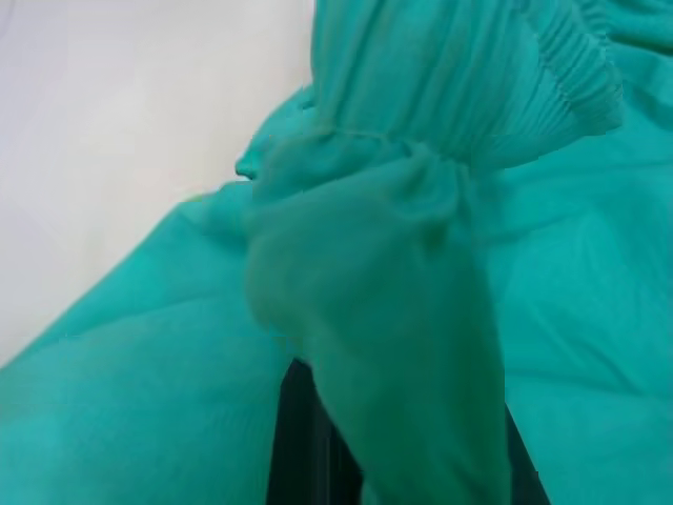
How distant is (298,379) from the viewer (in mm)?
75

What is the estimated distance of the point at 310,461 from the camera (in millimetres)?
60

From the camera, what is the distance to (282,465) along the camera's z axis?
0.06 m

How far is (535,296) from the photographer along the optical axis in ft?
0.34

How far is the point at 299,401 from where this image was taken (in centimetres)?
7.0

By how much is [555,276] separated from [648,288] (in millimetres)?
25

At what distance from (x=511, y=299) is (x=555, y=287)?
0.040 ft

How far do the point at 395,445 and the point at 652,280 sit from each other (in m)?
0.09

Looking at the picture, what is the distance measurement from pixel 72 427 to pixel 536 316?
11.2cm

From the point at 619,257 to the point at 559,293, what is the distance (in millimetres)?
21

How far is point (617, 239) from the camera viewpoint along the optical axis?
111mm

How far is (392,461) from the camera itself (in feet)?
0.23

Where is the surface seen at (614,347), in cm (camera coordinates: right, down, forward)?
(6.7, 2.3, 10.0)

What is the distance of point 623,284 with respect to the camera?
4.22 inches

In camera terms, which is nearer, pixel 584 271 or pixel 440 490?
pixel 440 490

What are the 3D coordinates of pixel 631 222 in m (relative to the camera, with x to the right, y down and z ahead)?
(0.080, -0.008, 0.112)

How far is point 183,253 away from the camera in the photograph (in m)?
0.11

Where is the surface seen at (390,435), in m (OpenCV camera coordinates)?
(0.009, 0.032, 0.072)
